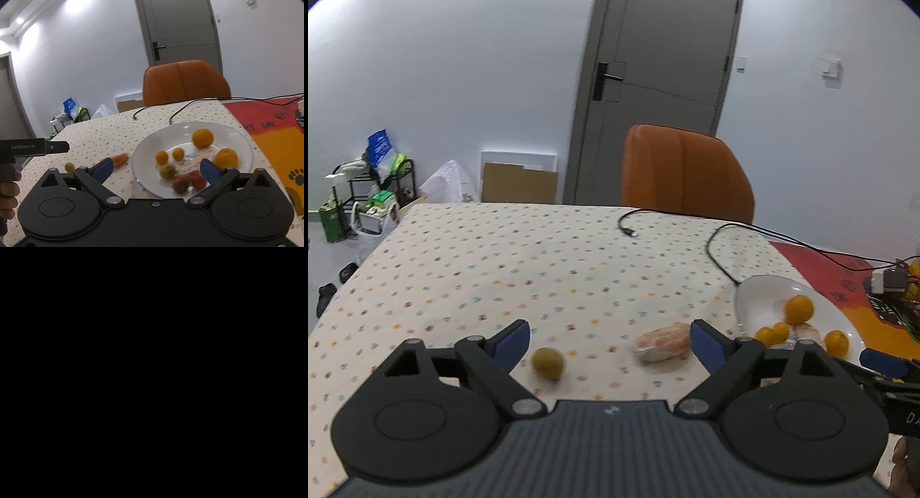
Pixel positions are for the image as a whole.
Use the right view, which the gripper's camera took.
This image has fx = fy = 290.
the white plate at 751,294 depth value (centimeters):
32.3
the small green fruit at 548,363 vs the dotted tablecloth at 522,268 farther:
dotted tablecloth
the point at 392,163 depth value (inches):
50.0
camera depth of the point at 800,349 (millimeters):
81
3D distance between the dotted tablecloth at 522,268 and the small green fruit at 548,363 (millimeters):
155
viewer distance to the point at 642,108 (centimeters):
150.8
